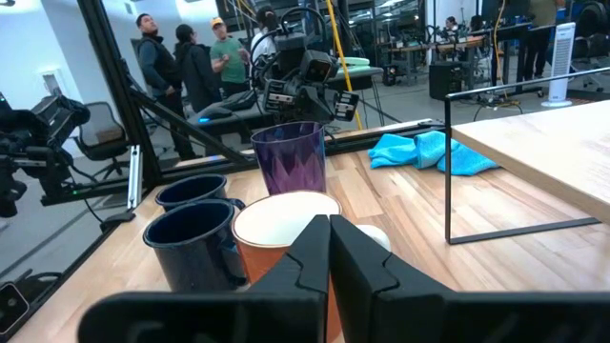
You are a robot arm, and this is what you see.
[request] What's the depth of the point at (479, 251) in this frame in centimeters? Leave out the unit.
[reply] 35.6
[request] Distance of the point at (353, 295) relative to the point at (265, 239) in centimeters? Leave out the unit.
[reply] 15.5
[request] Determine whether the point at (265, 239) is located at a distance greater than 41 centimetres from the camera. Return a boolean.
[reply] False
